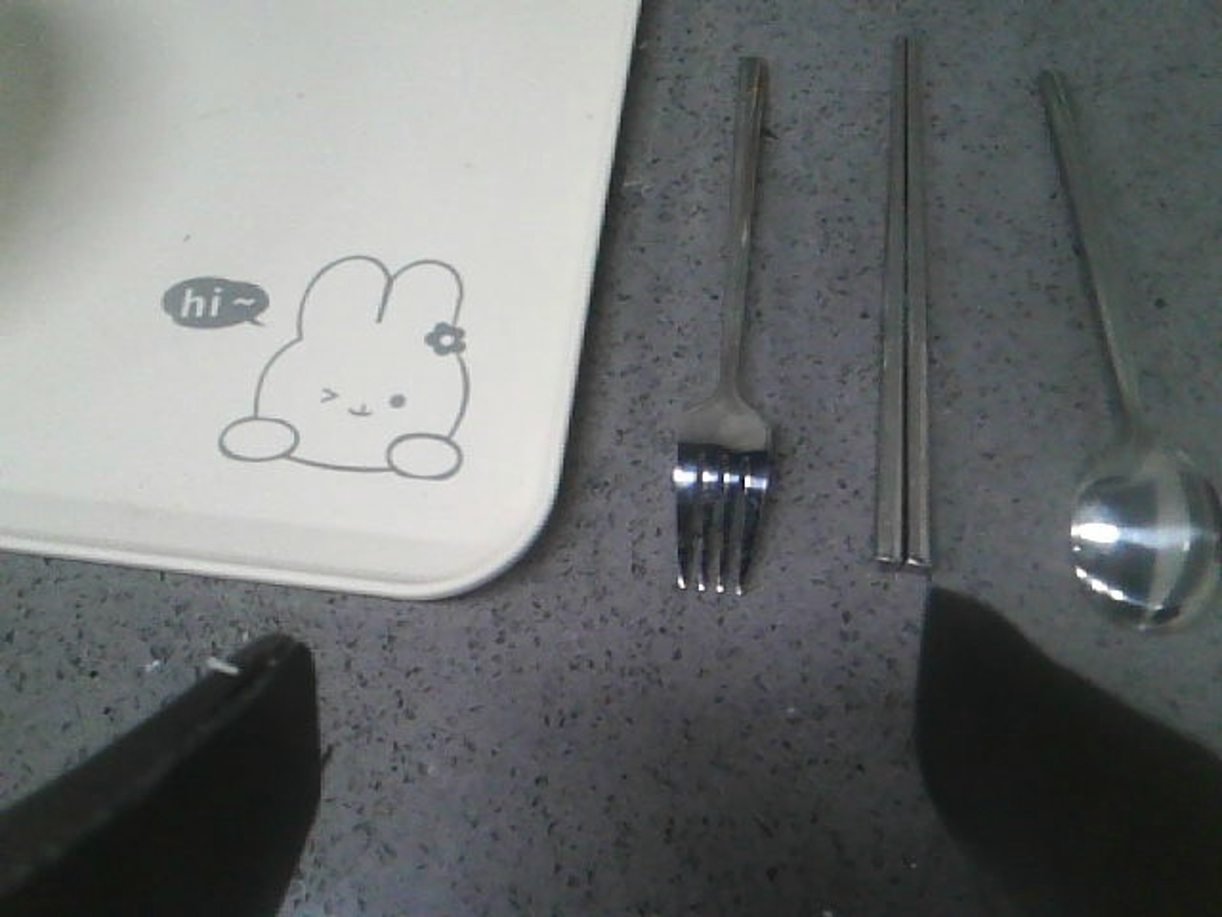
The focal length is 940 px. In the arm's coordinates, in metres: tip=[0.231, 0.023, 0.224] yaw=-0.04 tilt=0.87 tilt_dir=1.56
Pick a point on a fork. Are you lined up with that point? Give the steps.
Fork: at (722, 467)
Going straight down, the gripper lands at: (648, 817)
Error right in the picture: about 0.023 m
Error up in the picture: about 0.086 m
Picture right, in the arm's axes = (cos(yaw), sin(yaw)) = (cos(-0.04), sin(-0.04)) = (0.999, -0.040)
Picture up, in the arm's axes = (-sin(yaw), cos(yaw)) = (0.040, 0.999)
Move = error right * picture right + error up * picture up = 0.023 * (0.999, -0.040) + 0.086 * (0.040, 0.999) = (0.026, 0.085) m
New position = tip + move = (0.231, 0.023) + (0.026, 0.085) = (0.257, 0.108) m
Distance to move = sqrt(0.026^2 + 0.085^2) = 0.089 m
Lined up (within 0.02 m)? 0.089 >= 0.02, so no
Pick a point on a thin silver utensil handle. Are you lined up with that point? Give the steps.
Thin silver utensil handle: at (753, 71)
Going straight down, the gripper lands at: (648, 817)
Error right in the picture: about 0.043 m
Error up in the picture: about 0.231 m
Picture right, in the arm's axes = (cos(yaw), sin(yaw)) = (cos(-0.04), sin(-0.04)) = (0.999, -0.040)
Picture up, in the arm's axes = (-sin(yaw), cos(yaw)) = (0.040, 0.999)
Move = error right * picture right + error up * picture up = 0.043 * (0.999, -0.040) + 0.231 * (0.040, 0.999) = (0.052, 0.229) m
New position = tip + move = (0.231, 0.023) + (0.052, 0.229) = (0.283, 0.252) m
Distance to move = sqrt(0.052^2 + 0.229^2) = 0.235 m
Lined up (within 0.02 m)? 0.235 >= 0.02, so no
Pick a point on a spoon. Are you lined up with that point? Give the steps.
Spoon: at (1148, 514)
Going straight down, the gripper lands at: (648, 817)
Error right in the picture: about 0.130 m
Error up in the picture: about 0.070 m
Picture right, in the arm's axes = (cos(yaw), sin(yaw)) = (cos(-0.04), sin(-0.04)) = (0.999, -0.040)
Picture up, in the arm's axes = (-sin(yaw), cos(yaw)) = (0.040, 0.999)
Move = error right * picture right + error up * picture up = 0.130 * (0.999, -0.040) + 0.070 * (0.040, 0.999) = (0.133, 0.065) m
New position = tip + move = (0.231, 0.023) + (0.133, 0.065) = (0.364, 0.088) m
Distance to move = sqrt(0.133^2 + 0.065^2) = 0.148 m
Lined up (within 0.02 m)? 0.148 >= 0.02, so no
